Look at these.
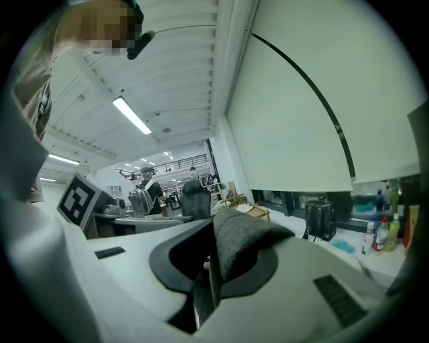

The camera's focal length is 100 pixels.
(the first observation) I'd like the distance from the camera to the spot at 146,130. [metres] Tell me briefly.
2.0 metres.

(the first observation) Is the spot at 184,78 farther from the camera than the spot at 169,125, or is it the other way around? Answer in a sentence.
The spot at 169,125 is the farther one.

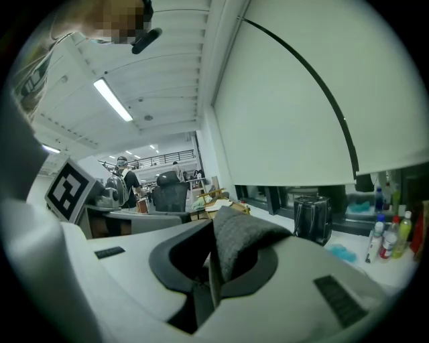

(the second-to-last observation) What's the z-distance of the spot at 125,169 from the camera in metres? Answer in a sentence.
It's about 4.4 metres away.

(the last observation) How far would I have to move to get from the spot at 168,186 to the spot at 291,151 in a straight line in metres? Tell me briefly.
Estimated: 1.4 metres.

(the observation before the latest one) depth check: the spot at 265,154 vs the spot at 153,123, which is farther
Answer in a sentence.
The spot at 153,123 sits farther back.

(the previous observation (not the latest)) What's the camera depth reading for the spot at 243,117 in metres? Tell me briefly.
Roughly 1.5 metres from the viewpoint.

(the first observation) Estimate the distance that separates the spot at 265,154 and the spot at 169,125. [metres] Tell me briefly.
Around 2.5 metres, point to point.

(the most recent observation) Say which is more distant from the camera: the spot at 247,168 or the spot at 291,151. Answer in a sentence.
The spot at 247,168 lies farther out.

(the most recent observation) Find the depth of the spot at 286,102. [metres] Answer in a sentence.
The spot at 286,102 sits about 0.5 metres away.

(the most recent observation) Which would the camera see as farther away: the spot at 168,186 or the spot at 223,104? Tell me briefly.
The spot at 223,104, I'd say.

